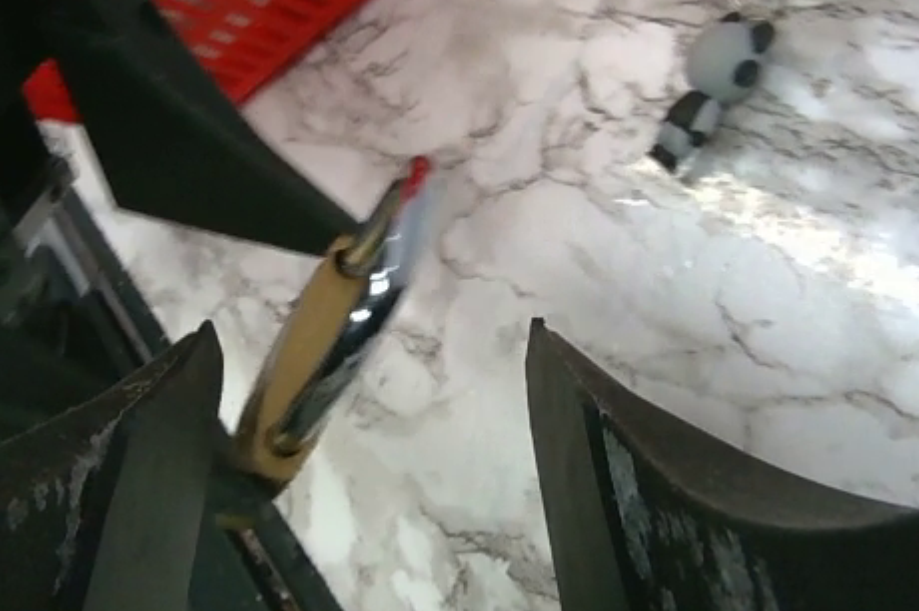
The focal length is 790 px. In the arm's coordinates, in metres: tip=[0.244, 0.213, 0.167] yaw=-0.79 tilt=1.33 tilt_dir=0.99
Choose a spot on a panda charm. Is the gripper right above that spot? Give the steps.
Panda charm: at (726, 56)
Where the gripper would land: (690, 434)
Error right in the image ≈ 0.040 m
Error up in the image ≈ 0.116 m
Image right, in the arm's axes = (cos(yaw), sin(yaw)) = (cos(-0.79), sin(-0.79)) = (0.704, -0.710)
Image up, in the arm's axes = (-sin(yaw), cos(yaw)) = (0.710, 0.704)
Move = error right · image right + error up · image up = 0.040 · (0.704, -0.710) + 0.116 · (0.710, 0.704) = (0.111, 0.053) m
New position = tip + move = (0.244, 0.213) + (0.111, 0.053) = (0.355, 0.266) m
Distance to move = √(0.111² + 0.053²) = 0.123 m
Lined up (within 0.02 m)? 0.123 ≥ 0.02, so no
